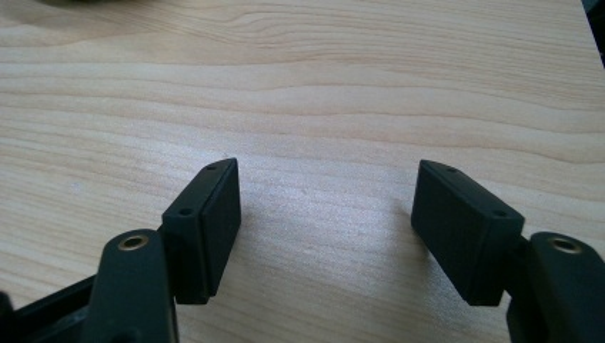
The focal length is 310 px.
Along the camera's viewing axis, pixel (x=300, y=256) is 10.3 cm out.
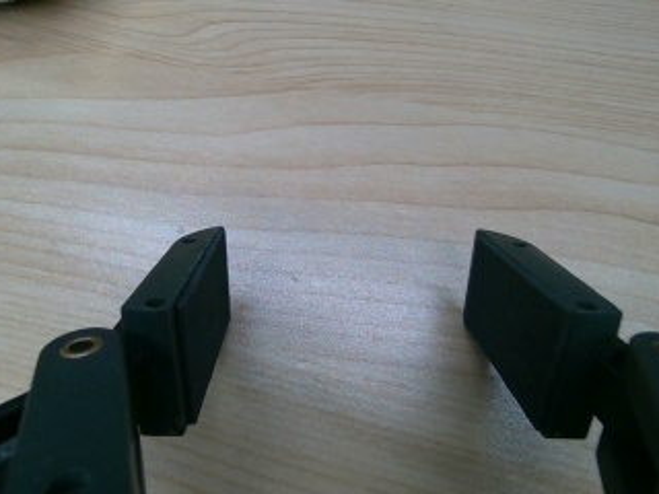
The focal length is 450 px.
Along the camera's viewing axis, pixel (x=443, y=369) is 10.5 cm out.
